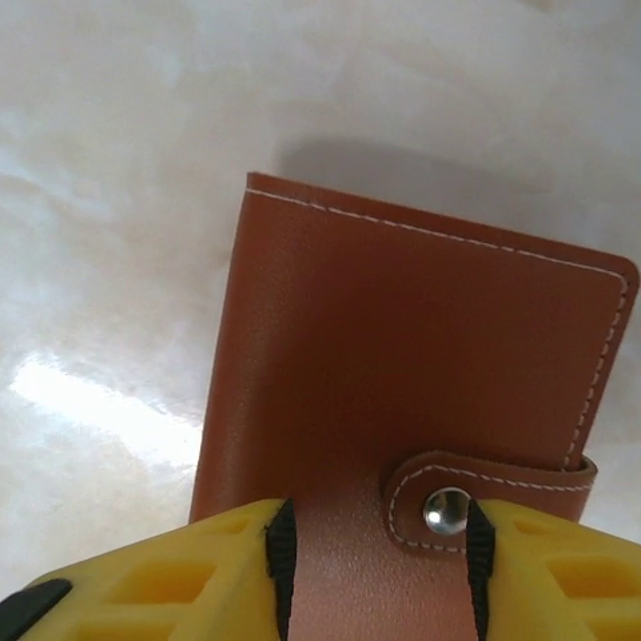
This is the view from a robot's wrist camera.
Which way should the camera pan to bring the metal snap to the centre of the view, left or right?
right

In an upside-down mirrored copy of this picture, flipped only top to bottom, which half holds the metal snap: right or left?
right

